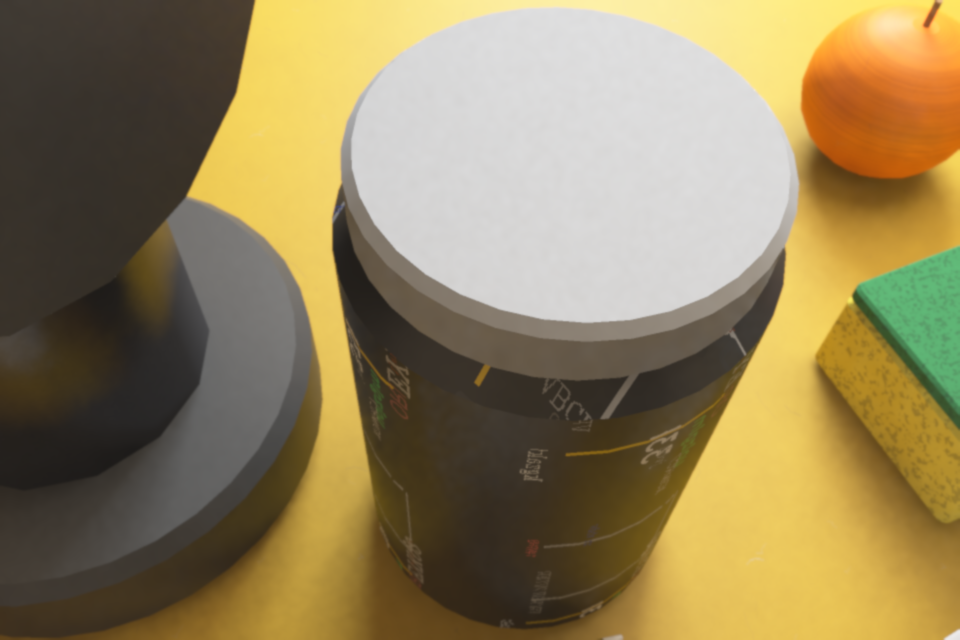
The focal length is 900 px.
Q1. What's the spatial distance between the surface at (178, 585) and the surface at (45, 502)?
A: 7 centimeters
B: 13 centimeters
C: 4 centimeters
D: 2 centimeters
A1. C

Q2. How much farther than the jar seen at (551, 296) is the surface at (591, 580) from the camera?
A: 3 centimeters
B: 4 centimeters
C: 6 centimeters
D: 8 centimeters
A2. D

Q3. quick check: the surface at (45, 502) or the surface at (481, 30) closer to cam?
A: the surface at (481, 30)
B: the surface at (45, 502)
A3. A

